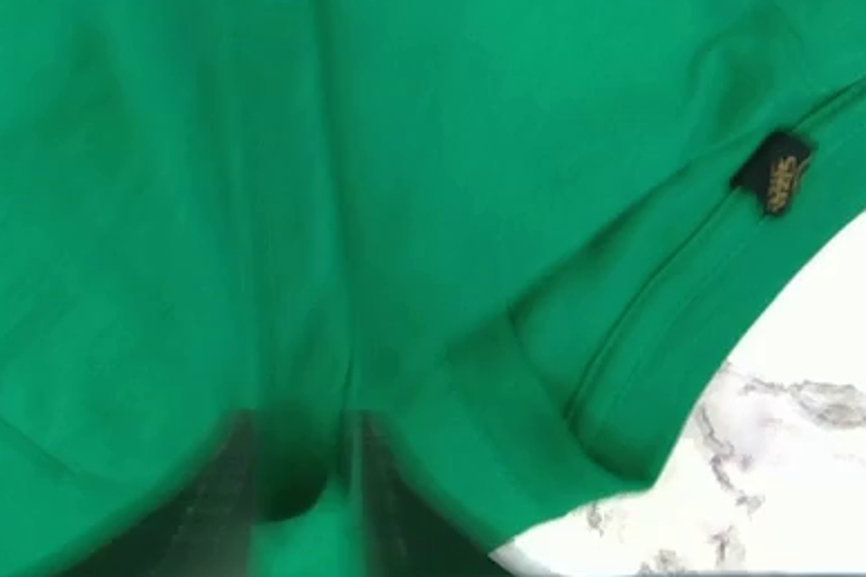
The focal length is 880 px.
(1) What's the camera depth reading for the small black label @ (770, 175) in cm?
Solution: 19.9 cm.
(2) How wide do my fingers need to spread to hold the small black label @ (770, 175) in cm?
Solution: 1.5 cm.
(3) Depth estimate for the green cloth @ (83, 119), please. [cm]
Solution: 20.9 cm.
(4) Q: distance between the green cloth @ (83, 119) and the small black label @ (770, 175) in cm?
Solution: 16.0 cm.
